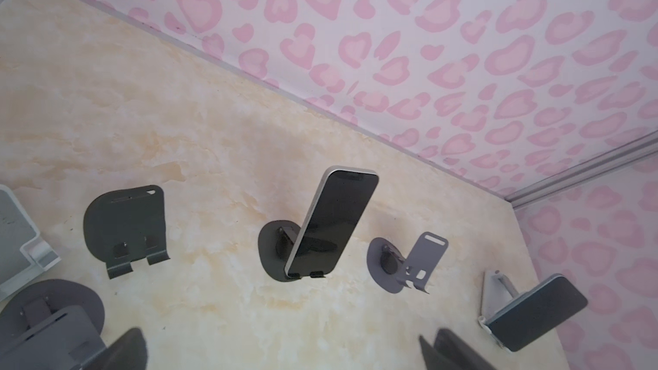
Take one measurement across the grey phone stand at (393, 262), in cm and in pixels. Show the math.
Actual size ~ 10.5 cm
Edge pixels: (367, 263), (438, 262)
Size in the image = sqrt((438 - 367)**2 + (263 - 262)**2) = 71 px
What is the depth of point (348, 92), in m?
0.587
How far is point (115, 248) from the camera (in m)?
0.289
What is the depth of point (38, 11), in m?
0.404
